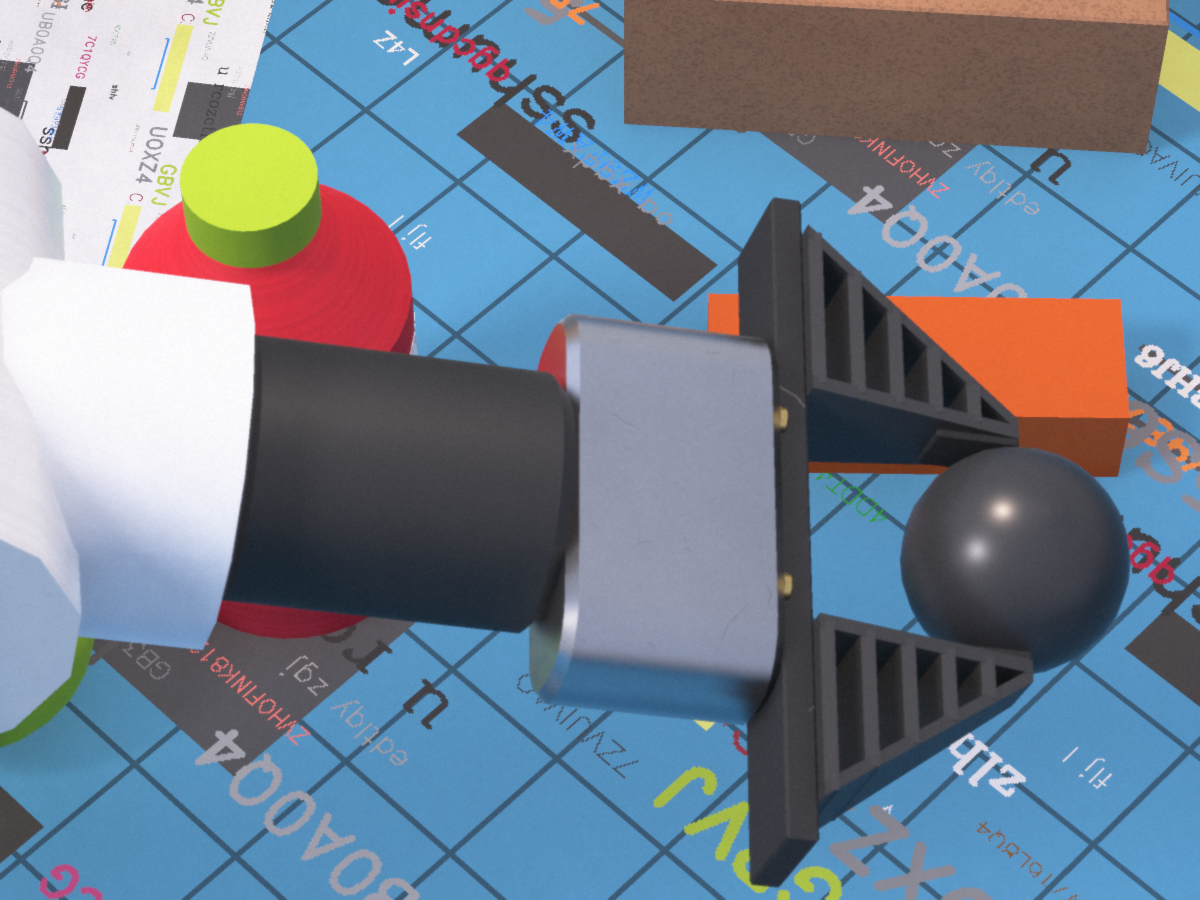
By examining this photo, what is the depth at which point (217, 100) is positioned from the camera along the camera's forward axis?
99.4 centimetres

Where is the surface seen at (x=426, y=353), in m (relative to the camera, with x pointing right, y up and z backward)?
(-0.044, 0.025, -0.947)

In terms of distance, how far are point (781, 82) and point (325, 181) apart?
12.3cm

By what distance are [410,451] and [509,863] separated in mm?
239

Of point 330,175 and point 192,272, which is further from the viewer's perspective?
point 330,175

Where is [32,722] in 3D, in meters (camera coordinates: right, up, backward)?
(-0.131, -0.063, -0.857)

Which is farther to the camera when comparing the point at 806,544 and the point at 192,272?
the point at 192,272

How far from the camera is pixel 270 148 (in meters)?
0.809

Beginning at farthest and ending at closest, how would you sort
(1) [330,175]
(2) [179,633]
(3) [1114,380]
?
(1) [330,175] → (3) [1114,380] → (2) [179,633]

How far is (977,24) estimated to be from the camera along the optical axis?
944 millimetres

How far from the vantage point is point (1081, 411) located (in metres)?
0.904

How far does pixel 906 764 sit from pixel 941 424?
0.067m

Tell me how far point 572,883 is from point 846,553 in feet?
0.371

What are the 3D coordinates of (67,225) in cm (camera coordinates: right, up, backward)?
(-13.9, 5.9, -97.0)

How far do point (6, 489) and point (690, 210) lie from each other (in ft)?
1.287

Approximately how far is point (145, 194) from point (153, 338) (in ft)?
1.150

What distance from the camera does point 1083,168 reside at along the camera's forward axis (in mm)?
980

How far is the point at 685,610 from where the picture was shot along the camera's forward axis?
65.3 centimetres

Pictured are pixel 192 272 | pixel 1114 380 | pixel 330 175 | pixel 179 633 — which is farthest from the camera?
pixel 330 175

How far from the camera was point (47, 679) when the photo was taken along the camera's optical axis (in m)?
0.635

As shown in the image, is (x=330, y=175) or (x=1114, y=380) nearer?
(x=1114, y=380)

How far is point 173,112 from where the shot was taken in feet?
3.255

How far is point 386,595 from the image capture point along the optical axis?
65.3cm
